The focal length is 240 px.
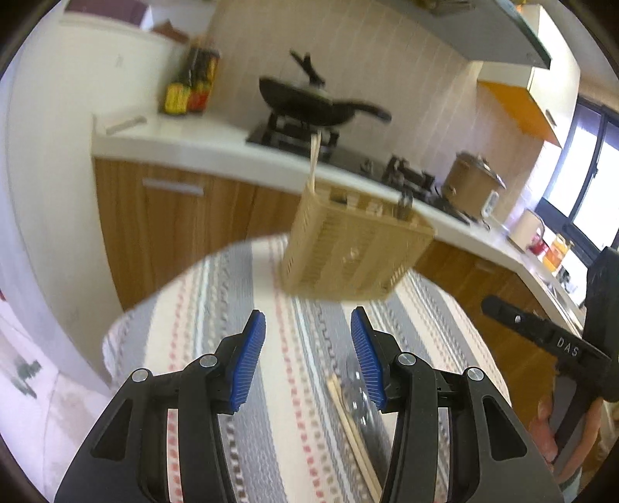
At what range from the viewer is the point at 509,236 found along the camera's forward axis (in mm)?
1017

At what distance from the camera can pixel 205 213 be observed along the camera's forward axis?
1.515 feet

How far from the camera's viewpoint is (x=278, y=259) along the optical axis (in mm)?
368

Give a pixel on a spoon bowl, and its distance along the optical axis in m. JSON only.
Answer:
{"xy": [354, 395], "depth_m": 0.231}

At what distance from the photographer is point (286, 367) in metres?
0.24

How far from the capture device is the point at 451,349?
329 mm

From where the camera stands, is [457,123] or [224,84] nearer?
[224,84]

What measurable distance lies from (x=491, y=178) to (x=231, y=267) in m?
1.00

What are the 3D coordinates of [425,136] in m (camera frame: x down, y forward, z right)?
(-0.578, 0.941, 0.561)

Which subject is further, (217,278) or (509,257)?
(509,257)

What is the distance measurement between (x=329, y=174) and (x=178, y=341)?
0.40 m

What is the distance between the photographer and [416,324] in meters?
0.35

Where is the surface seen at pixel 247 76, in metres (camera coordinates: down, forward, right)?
(-0.711, 0.719, -0.242)

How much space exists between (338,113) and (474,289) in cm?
79.5

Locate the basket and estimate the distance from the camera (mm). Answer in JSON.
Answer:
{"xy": [352, 252], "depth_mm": 283}

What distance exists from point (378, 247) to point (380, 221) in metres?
0.04

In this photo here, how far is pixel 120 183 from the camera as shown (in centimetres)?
37.8

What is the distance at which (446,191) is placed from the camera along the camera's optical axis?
2.878 ft

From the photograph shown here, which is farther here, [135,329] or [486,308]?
[135,329]
